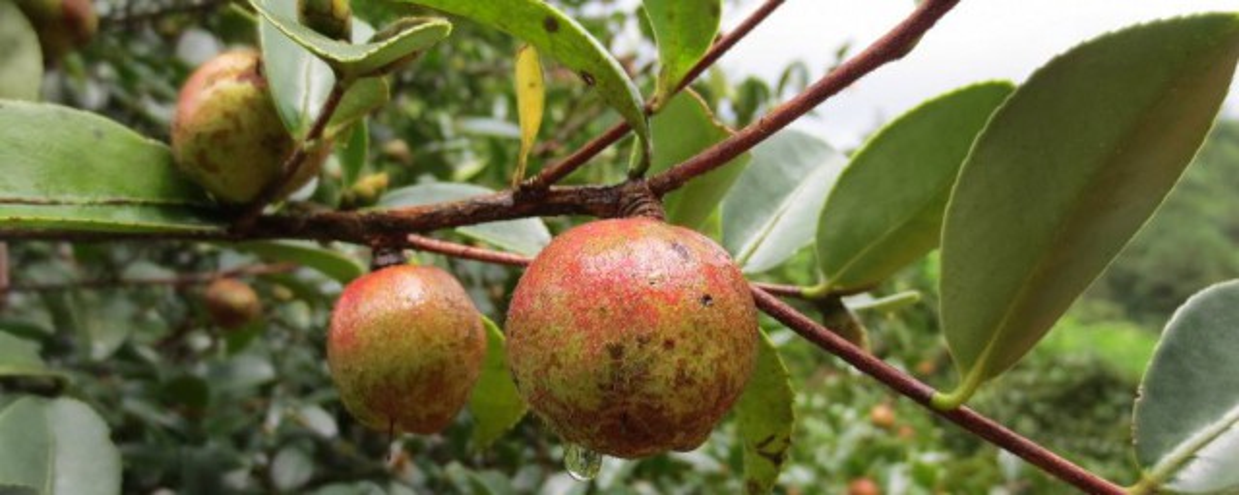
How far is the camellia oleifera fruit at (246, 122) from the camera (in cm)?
16.4
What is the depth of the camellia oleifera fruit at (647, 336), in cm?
11.0
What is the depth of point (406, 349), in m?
0.151
